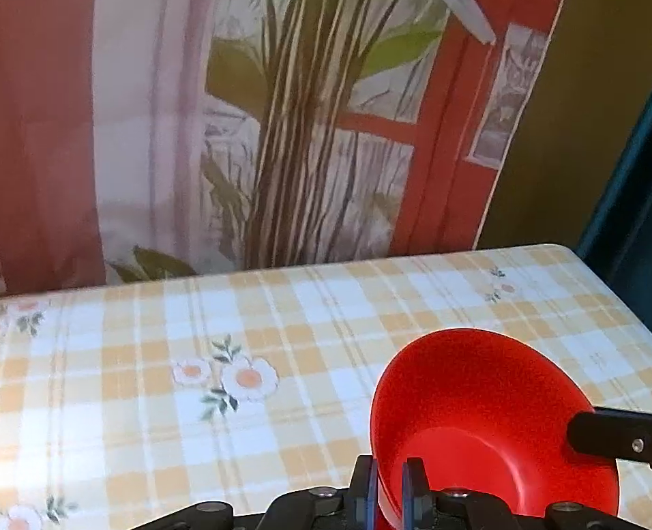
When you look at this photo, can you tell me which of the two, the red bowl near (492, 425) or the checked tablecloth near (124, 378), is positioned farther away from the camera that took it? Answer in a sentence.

Measured from the camera, the farther of the red bowl near (492, 425) and the checked tablecloth near (124, 378) is the checked tablecloth.

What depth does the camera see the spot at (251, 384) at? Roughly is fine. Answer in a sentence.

In camera coordinates, the spot at (251, 384) has a depth of 33 cm.

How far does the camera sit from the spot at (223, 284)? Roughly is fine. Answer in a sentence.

Measured from the camera, the spot at (223, 284) is 42 cm away.

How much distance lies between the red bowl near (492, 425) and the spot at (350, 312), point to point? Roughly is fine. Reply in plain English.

Straight-line distance, the red bowl near (492, 425) to the spot at (350, 312): 20 cm.

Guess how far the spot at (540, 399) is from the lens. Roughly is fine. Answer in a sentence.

The camera sees the spot at (540, 399) at a depth of 20 cm.

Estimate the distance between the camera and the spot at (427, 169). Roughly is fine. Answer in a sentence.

In this image, the depth of the spot at (427, 169) is roughly 48 cm.

